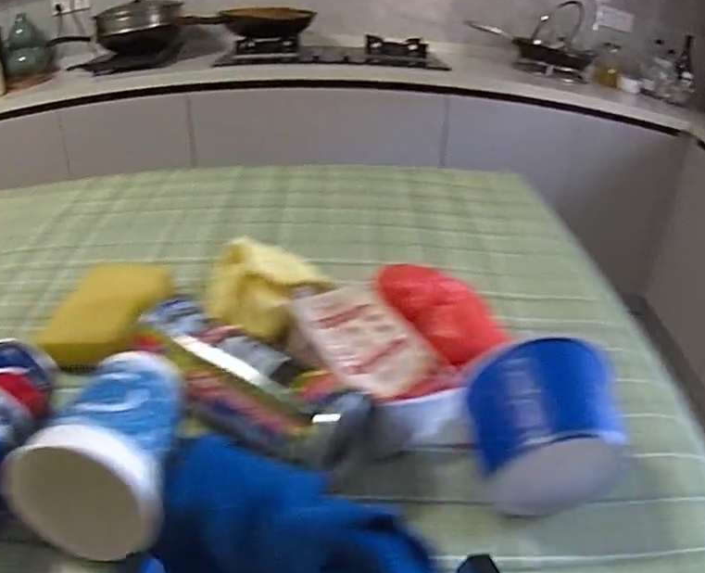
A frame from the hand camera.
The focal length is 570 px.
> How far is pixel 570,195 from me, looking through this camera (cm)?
180.3
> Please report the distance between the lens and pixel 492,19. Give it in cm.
197.9
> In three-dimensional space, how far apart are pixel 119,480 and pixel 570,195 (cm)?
184.8
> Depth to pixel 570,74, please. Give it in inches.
73.1
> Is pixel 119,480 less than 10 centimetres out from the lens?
Nope
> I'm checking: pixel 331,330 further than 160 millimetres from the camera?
Yep
